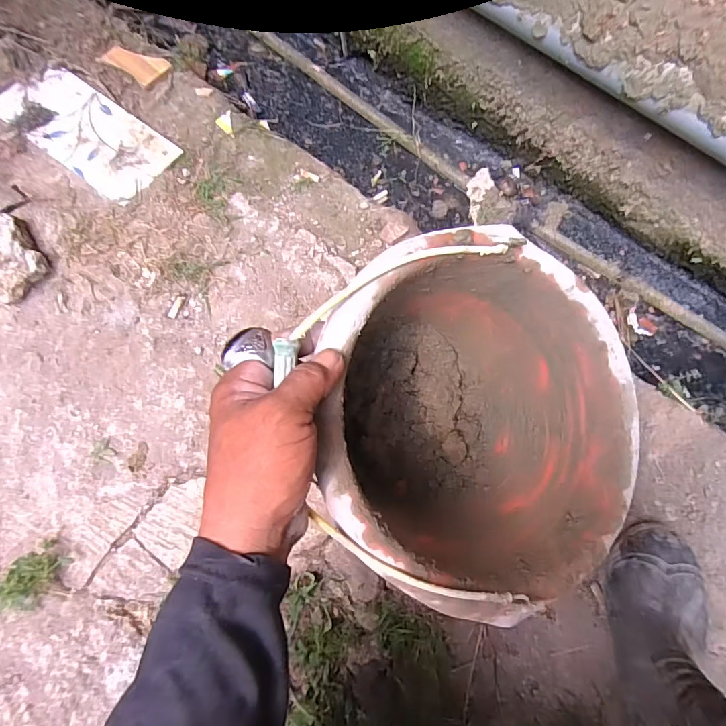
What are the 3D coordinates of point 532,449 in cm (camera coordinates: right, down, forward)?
(17.2, 8.8, 45.4)

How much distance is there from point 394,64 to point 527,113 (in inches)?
9.24

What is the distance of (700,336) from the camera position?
0.692 m

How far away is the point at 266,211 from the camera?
0.597 metres

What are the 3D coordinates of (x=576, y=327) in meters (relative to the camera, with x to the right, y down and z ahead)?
(0.189, -0.031, 0.396)

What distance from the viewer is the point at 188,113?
61.4 centimetres

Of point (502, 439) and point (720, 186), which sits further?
point (720, 186)

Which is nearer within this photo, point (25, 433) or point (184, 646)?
point (184, 646)

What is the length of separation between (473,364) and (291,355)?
0.285m

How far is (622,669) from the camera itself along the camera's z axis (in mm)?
447

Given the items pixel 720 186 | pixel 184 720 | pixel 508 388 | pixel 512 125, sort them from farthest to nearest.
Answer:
pixel 512 125 → pixel 720 186 → pixel 508 388 → pixel 184 720

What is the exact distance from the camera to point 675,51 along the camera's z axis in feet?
1.467

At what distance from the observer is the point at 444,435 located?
1.661 feet

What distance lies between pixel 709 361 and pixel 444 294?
552 millimetres

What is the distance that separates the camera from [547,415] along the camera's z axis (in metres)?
0.448

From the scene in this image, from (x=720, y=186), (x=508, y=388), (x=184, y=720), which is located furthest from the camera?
(x=720, y=186)

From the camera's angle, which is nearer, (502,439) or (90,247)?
(502,439)

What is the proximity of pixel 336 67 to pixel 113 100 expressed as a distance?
0.366 metres

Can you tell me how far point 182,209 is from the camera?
58.1 cm

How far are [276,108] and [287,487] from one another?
2.425 feet

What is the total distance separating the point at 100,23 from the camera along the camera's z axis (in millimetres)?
634

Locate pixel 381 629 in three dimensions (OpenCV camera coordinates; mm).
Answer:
(21, 301, 506)

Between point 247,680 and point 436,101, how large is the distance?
79.3 cm
